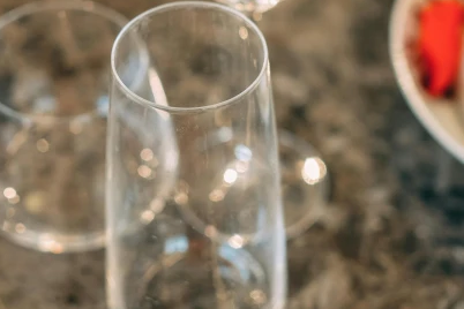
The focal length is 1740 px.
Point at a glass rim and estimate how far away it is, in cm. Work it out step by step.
Pixel: (197, 107)
Opposite edges: (111, 62), (268, 52)
Apparent size = sqrt((268 - 111)**2 + (62 - 52)**2) = 157 px
Actual size ~ 5.2 cm
Distance from the camera = focal length * actual size / apparent size = 1740 * 5.2 / 157 = 57.6 cm
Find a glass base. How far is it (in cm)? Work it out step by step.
Pixel: (301, 183)
Opposite edges: (297, 136), (305, 231)
Apparent size = sqrt((305 - 297)**2 + (231 - 136)**2) = 95 px
Actual size ~ 3.9 cm
Distance from the camera = focal length * actual size / apparent size = 1740 * 3.9 / 95 = 71.4 cm
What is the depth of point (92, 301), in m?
0.674
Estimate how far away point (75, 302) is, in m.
0.674
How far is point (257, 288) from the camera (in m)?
0.650
